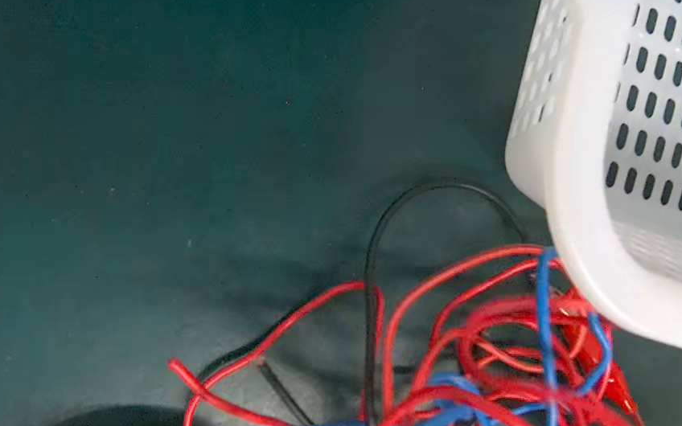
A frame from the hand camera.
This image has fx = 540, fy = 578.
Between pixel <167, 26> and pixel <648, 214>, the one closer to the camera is pixel <167, 26>.
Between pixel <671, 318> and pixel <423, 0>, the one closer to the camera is pixel <671, 318>.
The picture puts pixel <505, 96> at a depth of 230 millimeters.
